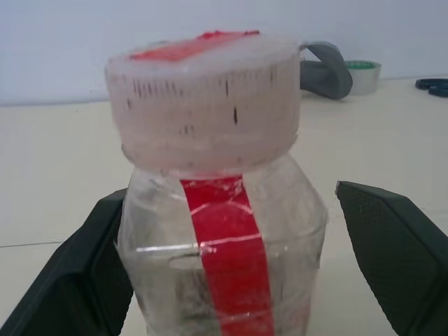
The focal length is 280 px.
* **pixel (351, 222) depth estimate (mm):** 90
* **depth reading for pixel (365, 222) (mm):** 82
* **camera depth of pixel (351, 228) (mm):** 90
